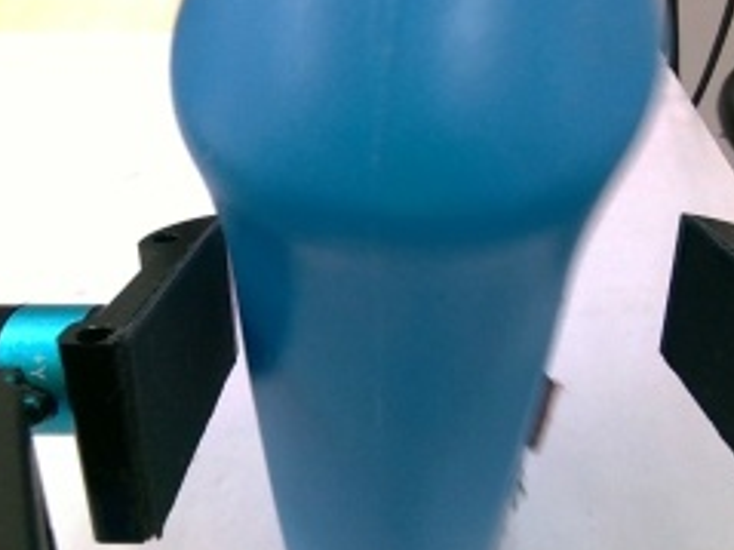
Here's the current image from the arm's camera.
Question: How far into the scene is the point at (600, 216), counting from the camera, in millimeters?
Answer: Somewhere near 281 mm.

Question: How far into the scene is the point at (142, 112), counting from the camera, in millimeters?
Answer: Somewhere near 337 mm.

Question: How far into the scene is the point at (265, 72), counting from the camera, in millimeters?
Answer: Somewhere near 60 mm.

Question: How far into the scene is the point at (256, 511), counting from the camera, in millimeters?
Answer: Somewhere near 197 mm.

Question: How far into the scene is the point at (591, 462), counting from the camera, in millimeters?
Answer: Somewhere near 205 mm.

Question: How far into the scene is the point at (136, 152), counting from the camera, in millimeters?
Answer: Somewhere near 315 mm.

